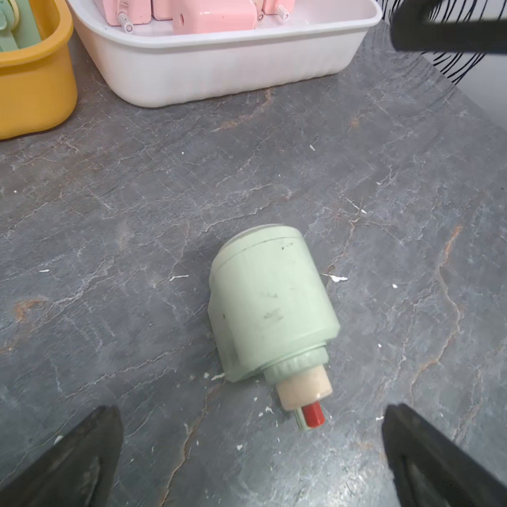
The approach depth from the fingertips to the white storage box at (158, 67) is about 8.9 in.
To aim the arm at the end pink sharpener at (200, 16), jog it 1.7 in to the left and 6.0 in up.
From the hand's current position, the white storage box at (158, 67) is to the left.
